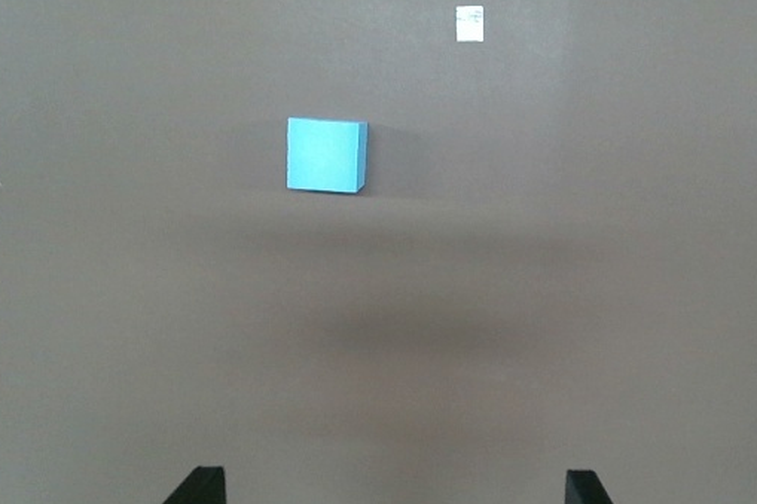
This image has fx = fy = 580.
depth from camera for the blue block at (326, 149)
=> 49.6cm or so.
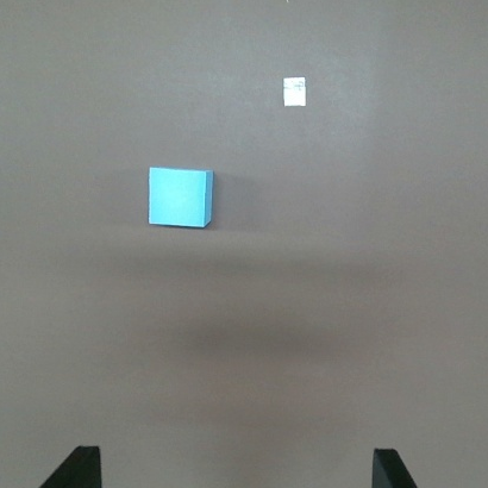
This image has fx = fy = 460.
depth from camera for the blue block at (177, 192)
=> 49.6cm or so.
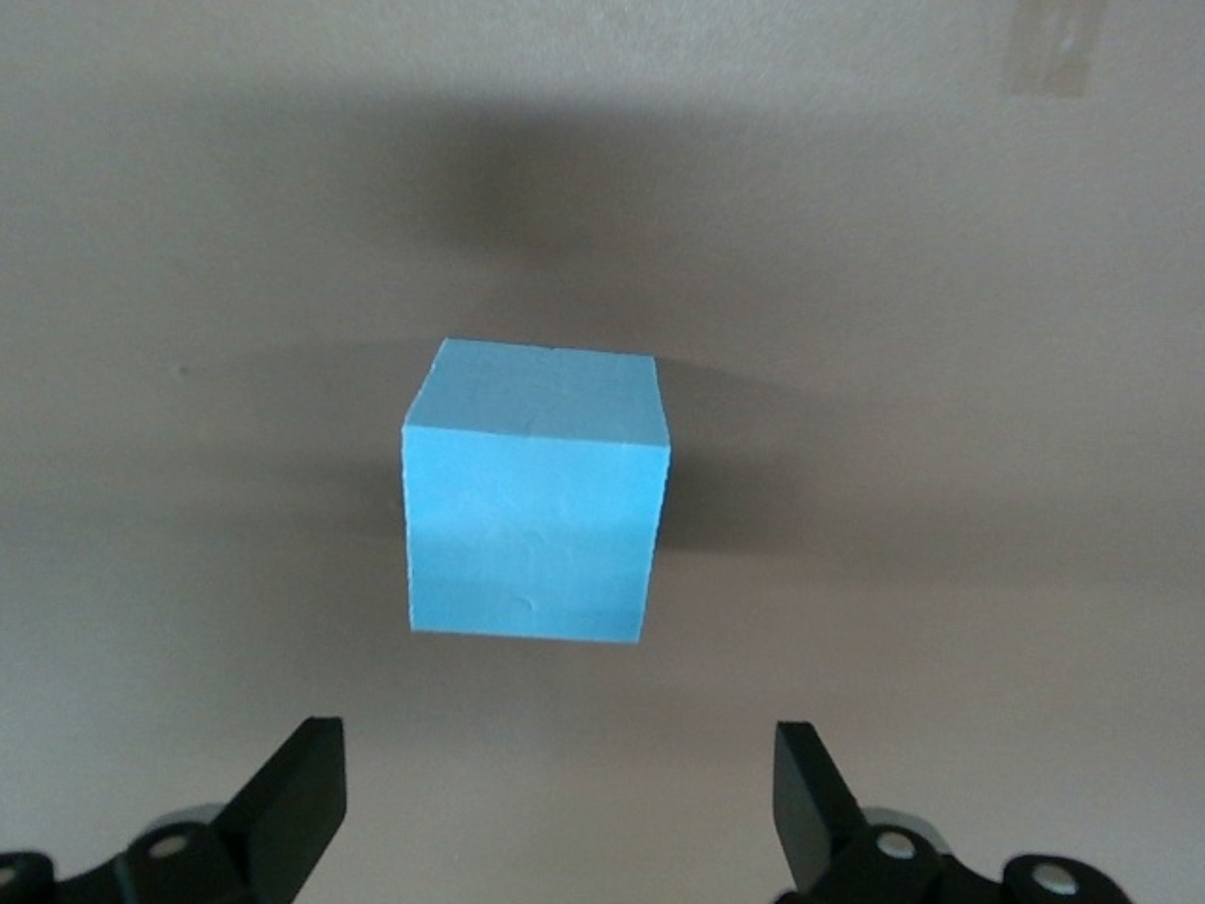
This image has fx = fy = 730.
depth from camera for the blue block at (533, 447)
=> 17.0cm or so.
